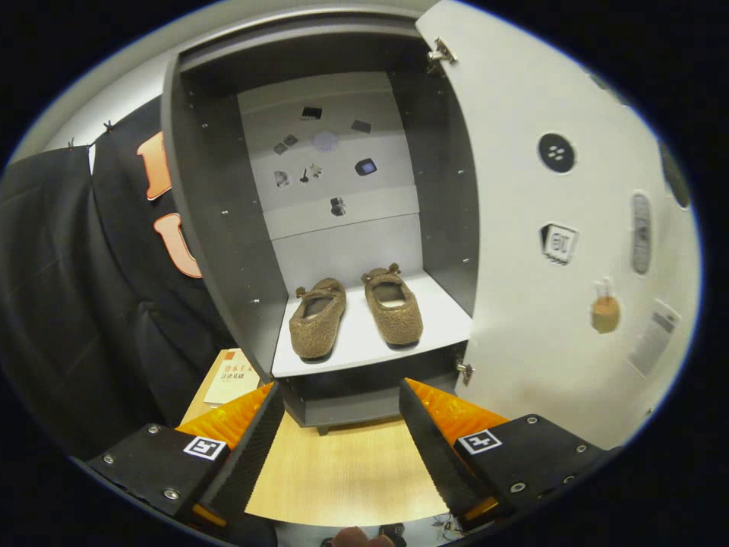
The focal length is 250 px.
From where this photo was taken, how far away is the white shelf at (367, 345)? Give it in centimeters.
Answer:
Maybe 37.6 centimeters.
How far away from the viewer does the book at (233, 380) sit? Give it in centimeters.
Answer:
Roughly 52.9 centimeters.
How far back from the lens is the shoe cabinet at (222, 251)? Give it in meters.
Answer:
Its depth is about 0.264 meters.
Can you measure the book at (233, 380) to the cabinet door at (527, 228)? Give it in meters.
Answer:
roughly 0.703 meters
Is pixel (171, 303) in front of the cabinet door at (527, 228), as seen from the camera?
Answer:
No.
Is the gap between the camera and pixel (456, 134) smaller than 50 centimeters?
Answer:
Yes.
